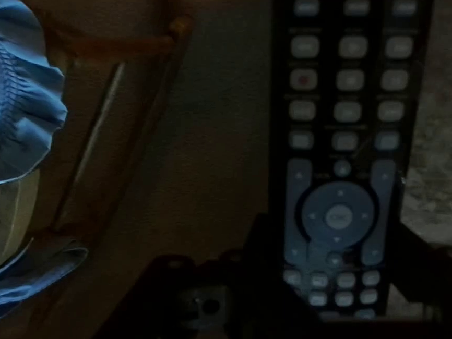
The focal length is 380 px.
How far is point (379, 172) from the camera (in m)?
0.131
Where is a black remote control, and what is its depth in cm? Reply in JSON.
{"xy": [349, 38], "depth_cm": 11.6}
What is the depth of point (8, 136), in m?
0.333
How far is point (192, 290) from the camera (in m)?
0.114
